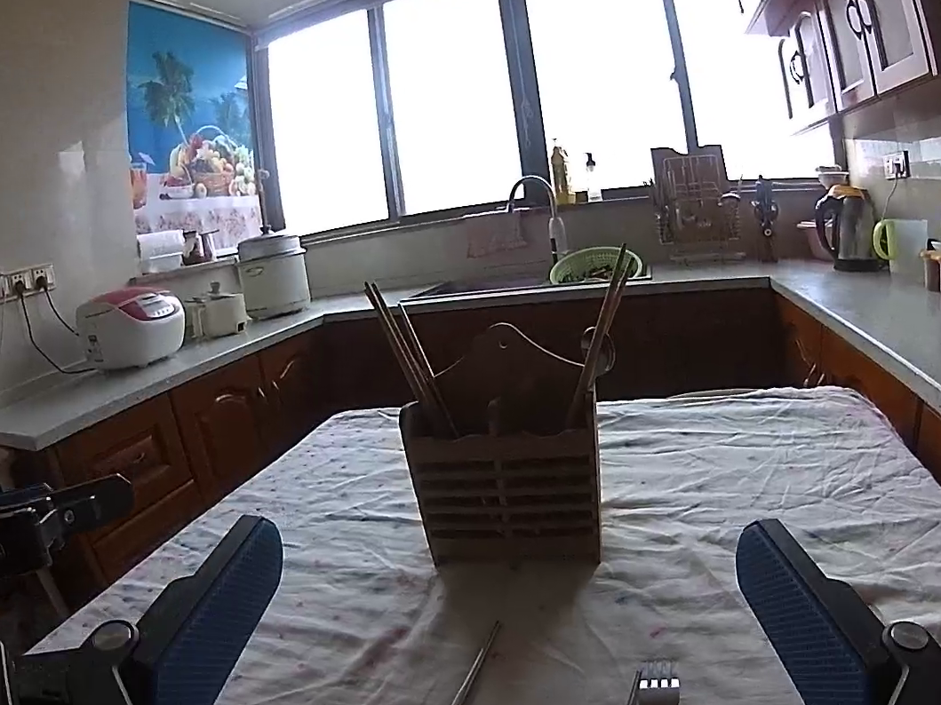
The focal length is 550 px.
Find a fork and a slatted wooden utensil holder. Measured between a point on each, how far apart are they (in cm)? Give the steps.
Fork: pixel (659, 691), depth ≈ 25.8 cm
Slatted wooden utensil holder: pixel (501, 495), depth ≈ 41.2 cm
Offset in the image plane ≈ 12.1 cm
Depth offset = 41.2 − 25.8 = 15.4 cm
Straight-line distance = √(offset in the image plane² + depth offset²) = √(12.1² + 15.4²) = 19.6 cm
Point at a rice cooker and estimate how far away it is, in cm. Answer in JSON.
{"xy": [274, 258], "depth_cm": 183.6}
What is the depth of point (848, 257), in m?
1.36
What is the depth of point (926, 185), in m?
1.22
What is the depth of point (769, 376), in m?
1.45
